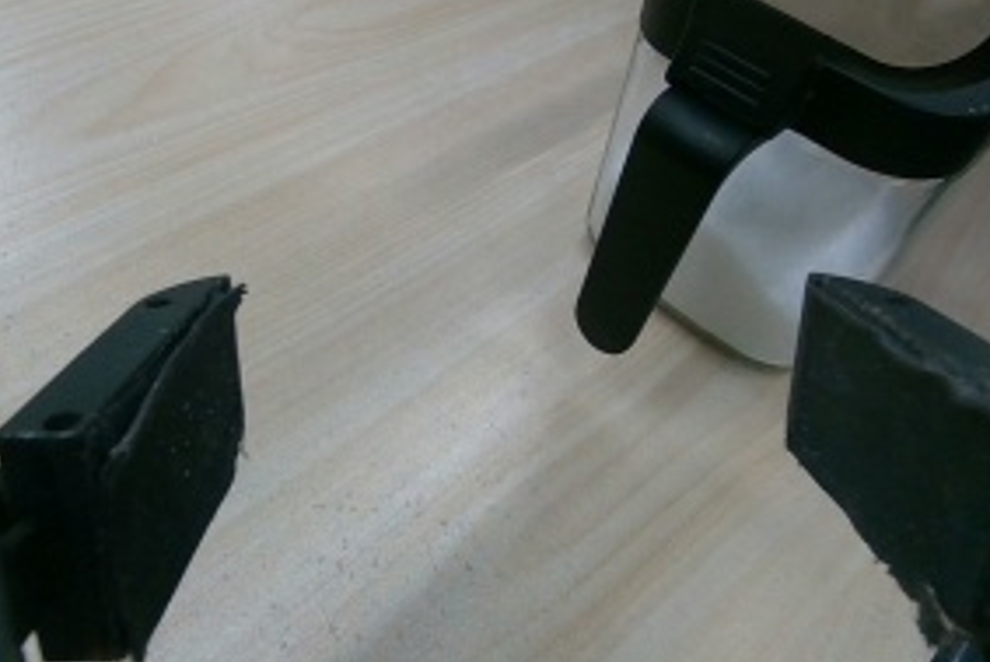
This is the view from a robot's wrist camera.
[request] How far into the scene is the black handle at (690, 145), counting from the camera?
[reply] 0.135 m
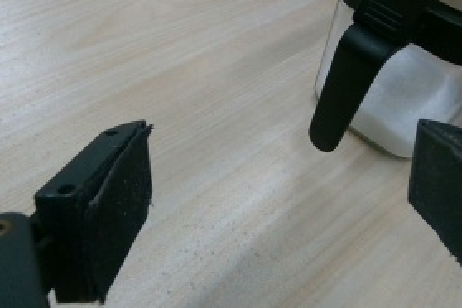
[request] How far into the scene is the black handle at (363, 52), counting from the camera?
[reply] 0.131 m
